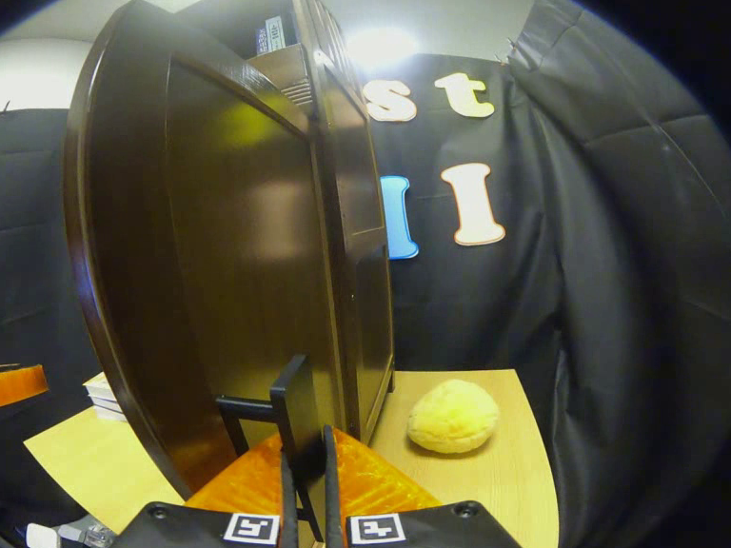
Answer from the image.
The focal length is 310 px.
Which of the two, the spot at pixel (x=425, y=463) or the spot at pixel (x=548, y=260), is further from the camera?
spot at pixel (x=548, y=260)
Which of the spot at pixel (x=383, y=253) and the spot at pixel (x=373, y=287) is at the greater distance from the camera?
spot at pixel (x=383, y=253)
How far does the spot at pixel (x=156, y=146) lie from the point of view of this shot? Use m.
0.086
